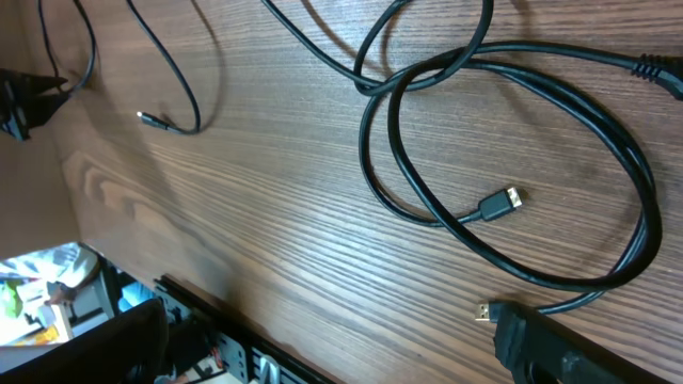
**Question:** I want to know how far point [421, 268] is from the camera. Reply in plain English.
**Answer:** Seen from the camera, point [421, 268] lies at a depth of 27.9 cm.

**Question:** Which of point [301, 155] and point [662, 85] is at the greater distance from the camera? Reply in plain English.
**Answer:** Of point [301, 155] and point [662, 85], the one with the larger depth is point [301, 155].

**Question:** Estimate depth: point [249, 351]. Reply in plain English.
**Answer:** In this image, the depth of point [249, 351] is roughly 43.6 cm.

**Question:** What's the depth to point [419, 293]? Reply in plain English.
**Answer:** The camera is separated from point [419, 293] by 28.6 cm.

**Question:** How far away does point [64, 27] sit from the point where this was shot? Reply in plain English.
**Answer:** Seen from the camera, point [64, 27] lies at a depth of 56.6 cm.

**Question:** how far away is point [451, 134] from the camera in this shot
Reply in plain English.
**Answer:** The distance between the camera and point [451, 134] comes out to 23.7 cm.

